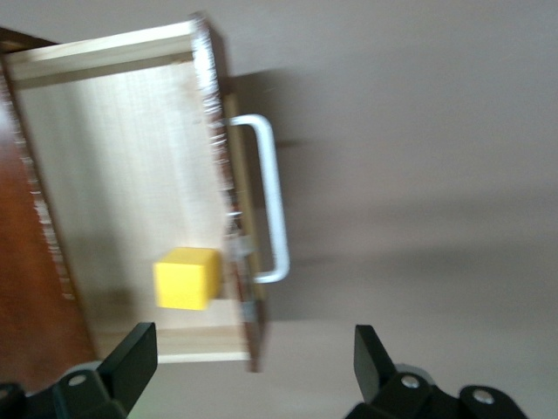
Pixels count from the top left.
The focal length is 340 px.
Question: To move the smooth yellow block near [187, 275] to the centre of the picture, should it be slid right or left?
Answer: Right

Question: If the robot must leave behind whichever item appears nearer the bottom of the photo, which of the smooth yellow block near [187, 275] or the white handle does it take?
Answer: The white handle

